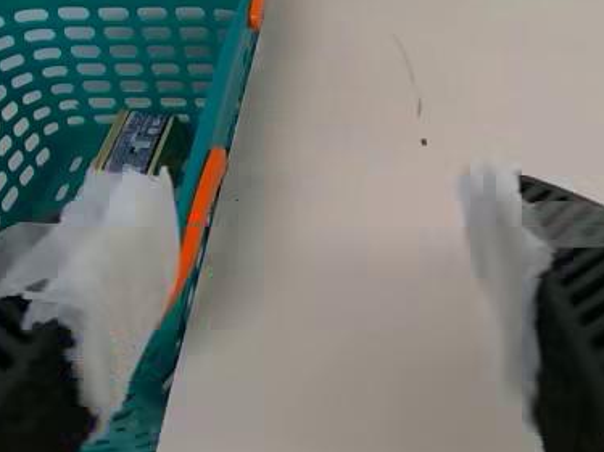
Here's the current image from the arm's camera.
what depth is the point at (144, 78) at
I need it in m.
0.599

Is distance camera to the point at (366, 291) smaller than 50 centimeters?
Yep.

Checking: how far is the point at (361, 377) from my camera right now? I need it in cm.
32.4

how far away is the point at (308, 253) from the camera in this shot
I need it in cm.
37.4

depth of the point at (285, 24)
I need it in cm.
52.1

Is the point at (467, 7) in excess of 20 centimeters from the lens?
Yep.

